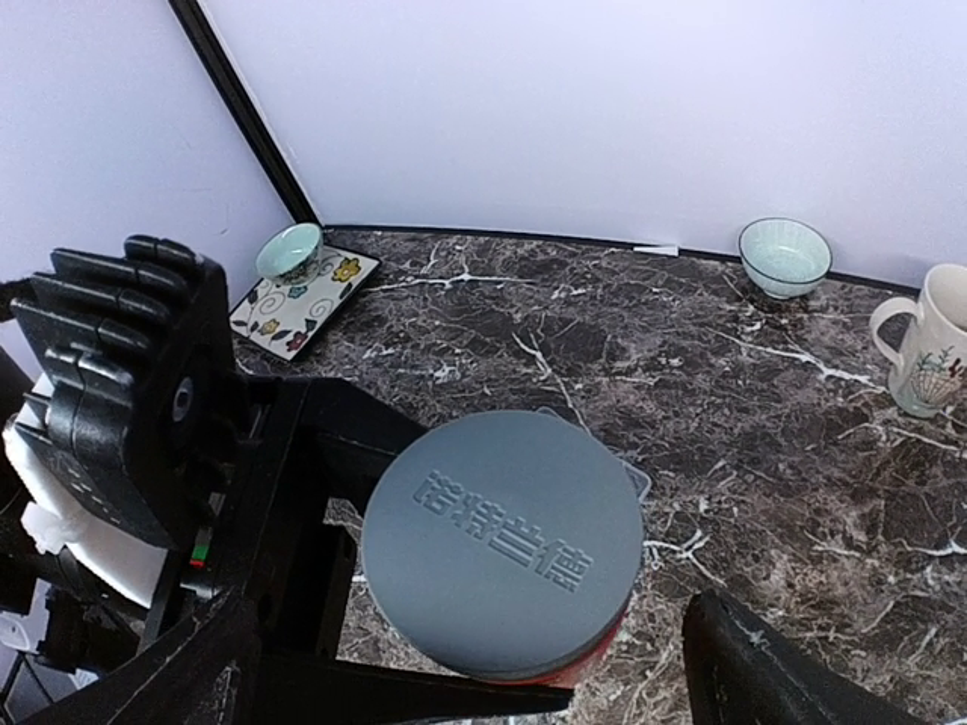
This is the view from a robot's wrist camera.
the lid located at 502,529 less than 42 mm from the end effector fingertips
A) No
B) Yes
B
